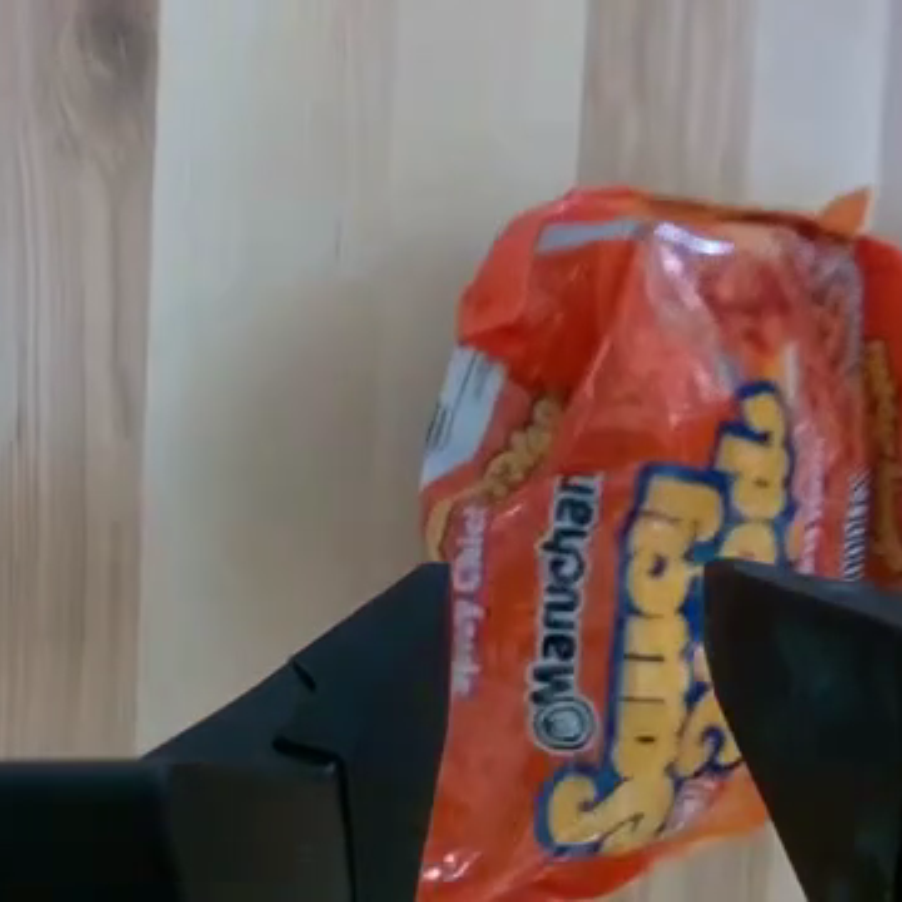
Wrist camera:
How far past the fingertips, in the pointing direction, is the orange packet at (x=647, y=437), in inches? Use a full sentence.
Measured along the approach axis, the fingertips are short of the orange packet at (x=647, y=437) by 1.3 in.

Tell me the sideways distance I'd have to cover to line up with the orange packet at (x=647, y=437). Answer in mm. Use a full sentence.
The lateral move that lines the hand up with the orange packet at (x=647, y=437) is 14 mm right.

